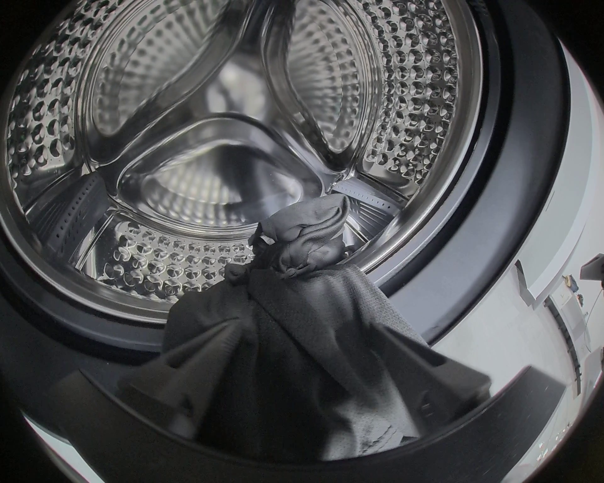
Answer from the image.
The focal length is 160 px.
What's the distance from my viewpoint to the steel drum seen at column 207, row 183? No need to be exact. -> roughly 9 inches
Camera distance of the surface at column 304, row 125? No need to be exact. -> roughly 9 inches
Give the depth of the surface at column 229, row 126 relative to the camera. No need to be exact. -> roughly 8 inches
